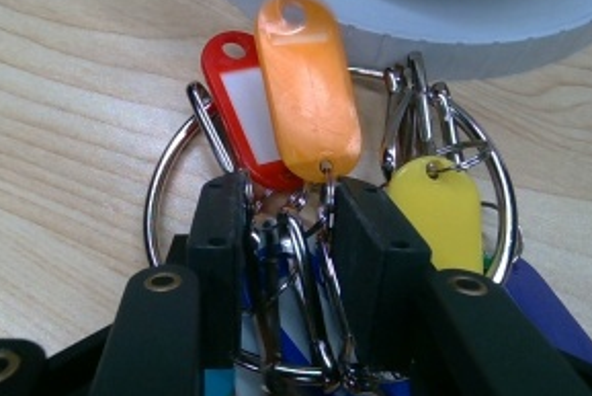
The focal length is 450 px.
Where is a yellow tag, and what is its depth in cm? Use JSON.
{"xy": [439, 202], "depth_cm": 8.9}
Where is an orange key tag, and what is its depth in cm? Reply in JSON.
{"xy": [300, 50], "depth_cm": 9.9}
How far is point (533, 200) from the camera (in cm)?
11.9
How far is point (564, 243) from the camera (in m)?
0.115
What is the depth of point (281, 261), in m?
0.089
